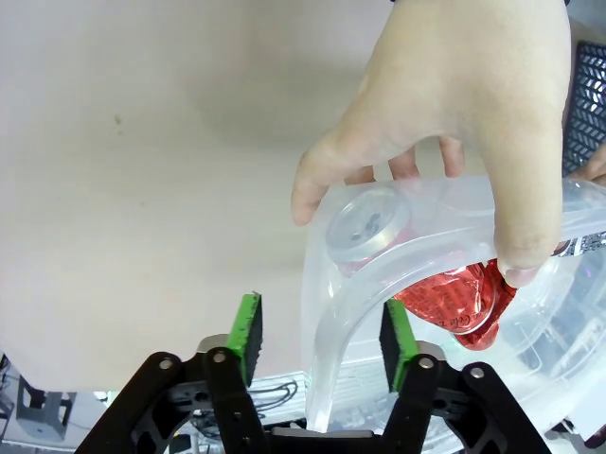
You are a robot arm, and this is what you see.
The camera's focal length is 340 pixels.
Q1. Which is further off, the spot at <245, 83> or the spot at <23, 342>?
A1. spot at <23, 342>

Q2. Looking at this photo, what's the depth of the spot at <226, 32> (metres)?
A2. 0.257

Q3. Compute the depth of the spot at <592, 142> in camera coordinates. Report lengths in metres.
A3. 0.344

